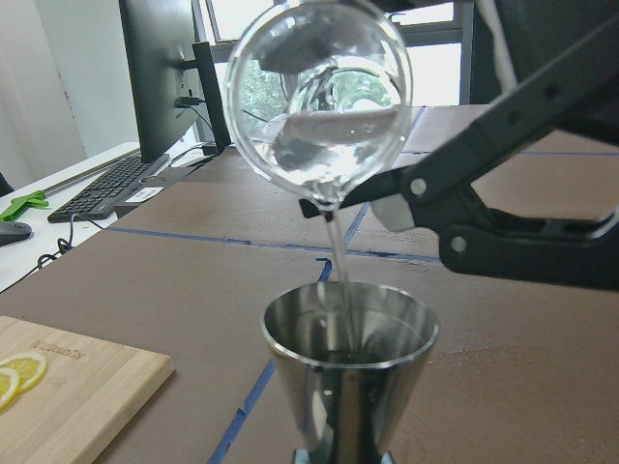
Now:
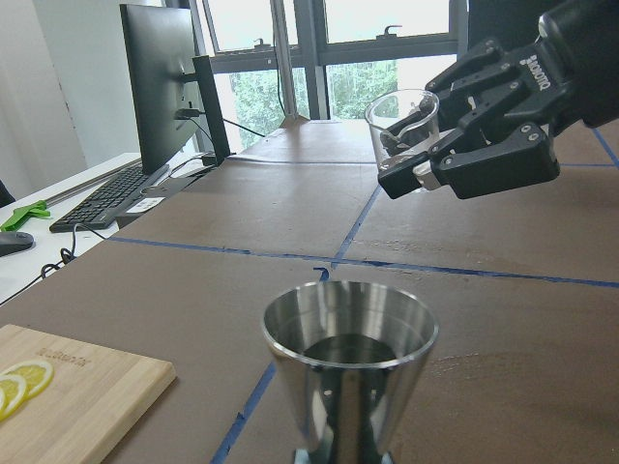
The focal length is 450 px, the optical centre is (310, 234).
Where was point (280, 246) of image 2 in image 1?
[282, 236]
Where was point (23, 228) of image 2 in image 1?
[21, 218]
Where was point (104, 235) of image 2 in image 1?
[103, 225]
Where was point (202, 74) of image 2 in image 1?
[202, 61]
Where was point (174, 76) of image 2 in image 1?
[173, 63]
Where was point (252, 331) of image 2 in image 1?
[253, 323]
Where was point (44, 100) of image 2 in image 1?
[43, 89]
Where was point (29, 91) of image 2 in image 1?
[28, 80]
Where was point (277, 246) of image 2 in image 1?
[278, 237]
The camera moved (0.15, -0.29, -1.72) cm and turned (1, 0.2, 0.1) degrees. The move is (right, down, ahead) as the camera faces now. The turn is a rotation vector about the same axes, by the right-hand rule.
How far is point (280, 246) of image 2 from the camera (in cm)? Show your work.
Same point in image 1: (282, 236)
Lens distortion: small
Without the rotation = (282, 236) rotated by (-1, -0.2, -0.1) degrees = (280, 244)
Shift in y = 244 − 246 = -2 px, too small to triangulate
Depth ≈ 65.6 cm
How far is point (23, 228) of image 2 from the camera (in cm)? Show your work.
Same point in image 1: (21, 218)
Lens distortion: small
Without the rotation = (21, 218) rotated by (-1, -0.2, -0.1) degrees = (19, 226)
Shift in x = 19 − 23 = -4 px, too small to triangulate
Depth ≈ 109.7 cm
